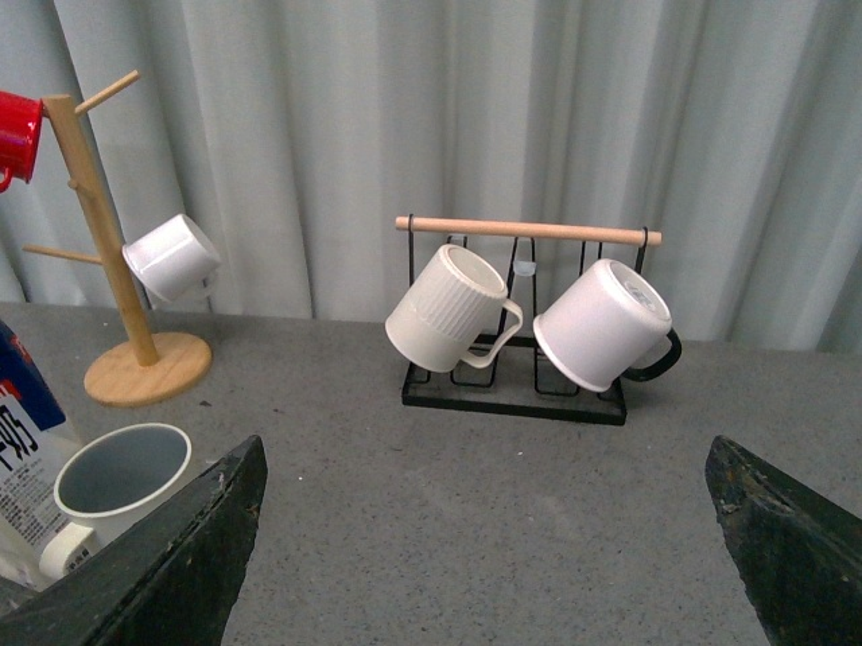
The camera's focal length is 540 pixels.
What advance is still needed to bring the fingertips level with the cup at pixel (455, 295) in cm?
34 cm
